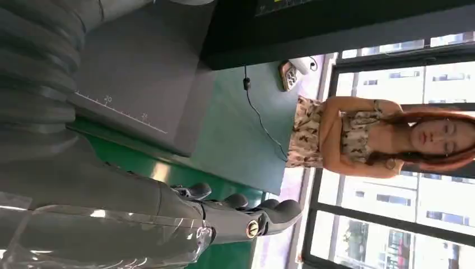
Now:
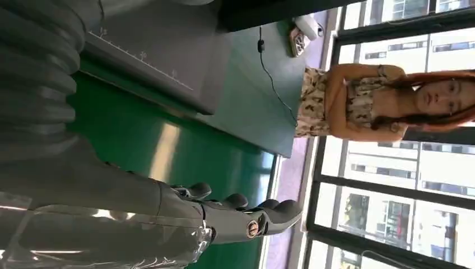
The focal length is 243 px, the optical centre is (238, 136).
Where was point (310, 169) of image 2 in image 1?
[306, 197]
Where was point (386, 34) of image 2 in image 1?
[383, 64]
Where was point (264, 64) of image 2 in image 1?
[251, 101]
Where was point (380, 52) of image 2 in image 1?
[378, 80]
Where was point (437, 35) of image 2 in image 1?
[432, 67]
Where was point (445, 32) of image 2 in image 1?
[441, 65]
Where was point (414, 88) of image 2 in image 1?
[410, 125]
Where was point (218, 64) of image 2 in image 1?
[198, 104]
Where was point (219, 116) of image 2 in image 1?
[198, 157]
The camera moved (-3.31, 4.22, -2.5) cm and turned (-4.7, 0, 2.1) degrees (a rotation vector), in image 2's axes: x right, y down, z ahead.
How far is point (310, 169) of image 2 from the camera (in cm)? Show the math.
In image 1: (306, 197)
Lens distortion: small
Without the rotation = (306, 197) rotated by (4.7, 0, -2.1) degrees = (307, 174)
Parallax in y = 174 − 169 = 5 px, too small to triangulate
Depth by eye ≈ 272.5 cm
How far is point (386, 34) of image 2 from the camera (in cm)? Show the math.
In image 1: (383, 64)
Lens distortion: small
Without the rotation = (383, 64) rotated by (4.7, 0, -2.1) degrees = (384, 36)
Parallax in x = 384 − 386 = -2 px, too small to triangulate
Depth by eye ≈ 290.3 cm
